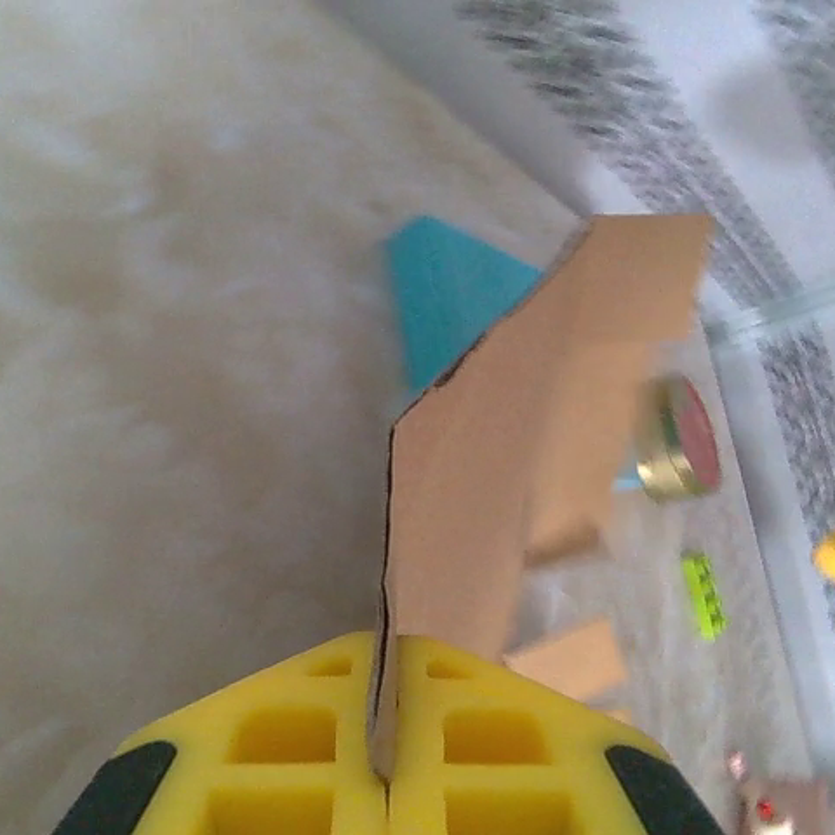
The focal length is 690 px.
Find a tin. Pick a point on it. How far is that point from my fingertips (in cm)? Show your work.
Where the fingertips would meet: pixel (389, 673), depth ≈ 9.4 cm
Tin: pixel (684, 437), depth ≈ 50.8 cm
Forward = object depth - fingertip depth = 50.8 - 9.4 = 41.4 cm
Right of the fingertips ≈ 22.4 cm
Down from the fingertips ≈ -2.4 cm
Distance = √(forward² + right² + down²) = √(41.4² + 22.4² + (-2.4)²) = 47.1 cm
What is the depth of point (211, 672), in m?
0.211
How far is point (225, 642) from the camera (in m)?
0.217
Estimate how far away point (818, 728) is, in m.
0.740
